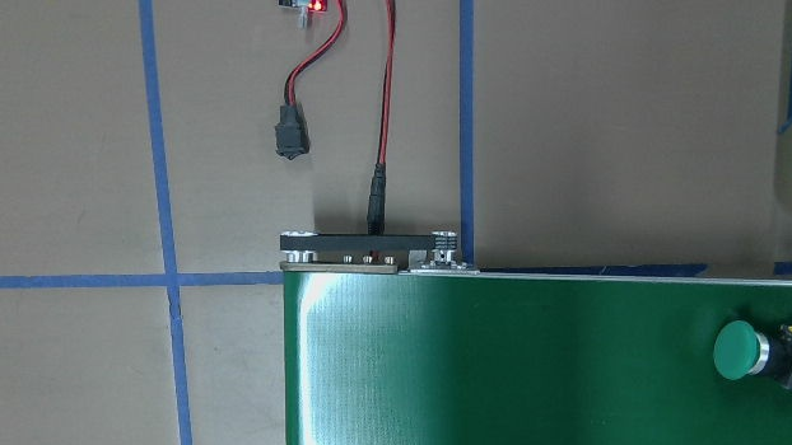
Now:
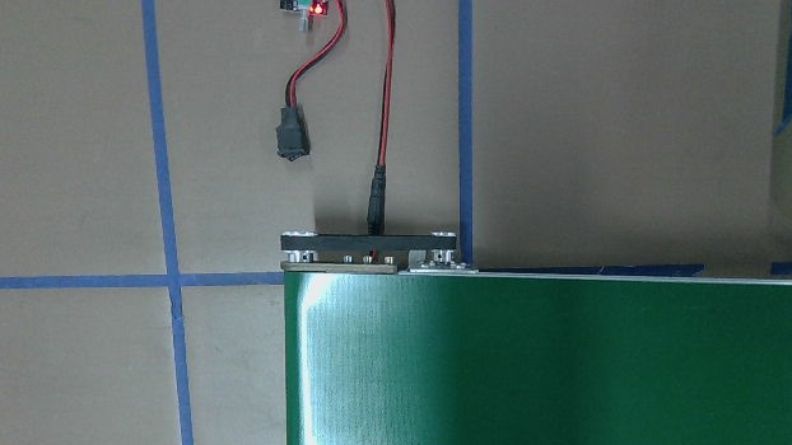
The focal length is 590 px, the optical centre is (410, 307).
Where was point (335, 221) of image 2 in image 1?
[335, 221]
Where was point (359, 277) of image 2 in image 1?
[359, 277]
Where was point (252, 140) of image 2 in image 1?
[251, 138]
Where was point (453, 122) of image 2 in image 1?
[454, 121]
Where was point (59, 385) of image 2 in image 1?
[57, 385]
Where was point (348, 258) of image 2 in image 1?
[347, 258]
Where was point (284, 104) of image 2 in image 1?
[283, 102]
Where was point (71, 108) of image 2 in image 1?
[69, 106]
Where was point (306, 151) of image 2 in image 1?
[305, 150]
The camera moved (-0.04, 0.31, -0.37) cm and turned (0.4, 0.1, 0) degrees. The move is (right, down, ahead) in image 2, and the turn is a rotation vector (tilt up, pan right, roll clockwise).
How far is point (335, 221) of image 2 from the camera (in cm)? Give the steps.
In image 1: (335, 221)
Lens distortion: small
Corrected for the turn = (335, 221) rotated by (-0.4, -0.1, 0) degrees = (334, 225)
Shift in y = 225 − 221 = 4 px, too small to triangulate
Depth ≈ 47.2 cm
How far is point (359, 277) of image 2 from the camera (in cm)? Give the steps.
In image 1: (359, 277)
Lens distortion: small
Corrected for the turn = (359, 277) rotated by (-0.4, -0.1, 0) degrees = (358, 281)
Shift in y = 281 − 277 = 4 px, too small to triangulate
Depth ≈ 40.5 cm
